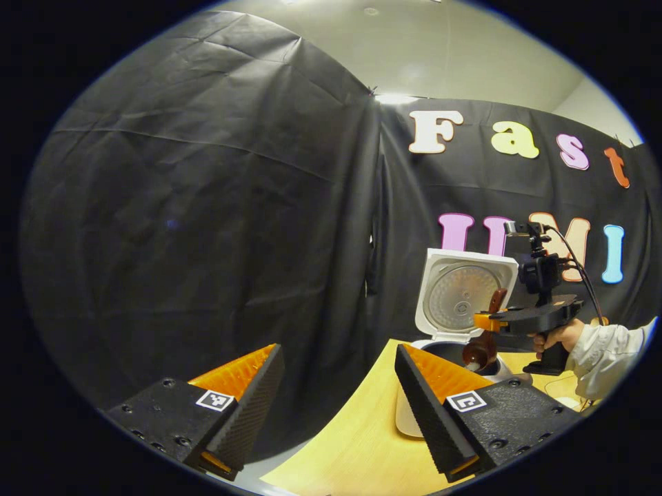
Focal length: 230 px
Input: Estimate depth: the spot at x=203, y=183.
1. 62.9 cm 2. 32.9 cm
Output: 2
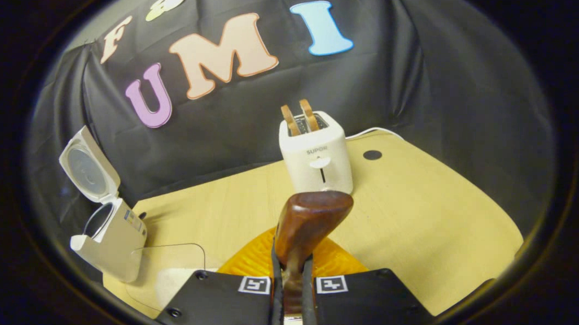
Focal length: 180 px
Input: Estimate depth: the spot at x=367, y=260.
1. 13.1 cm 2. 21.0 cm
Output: 2
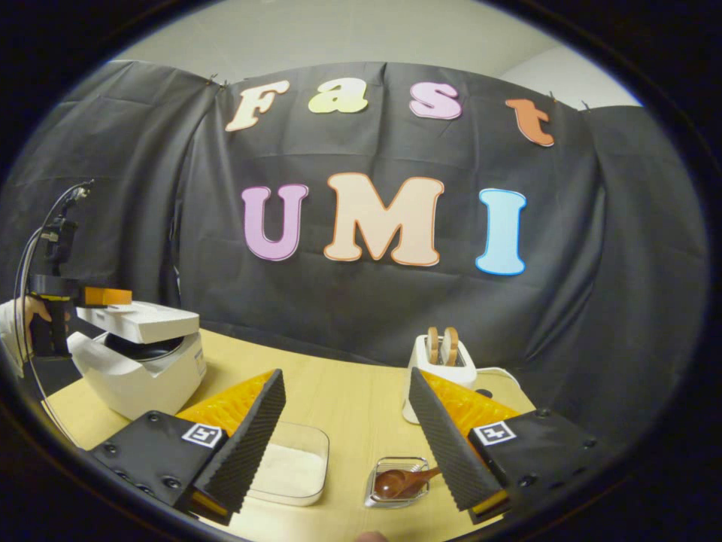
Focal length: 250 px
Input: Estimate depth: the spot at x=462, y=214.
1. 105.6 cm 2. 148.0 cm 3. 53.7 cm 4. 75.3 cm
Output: 4
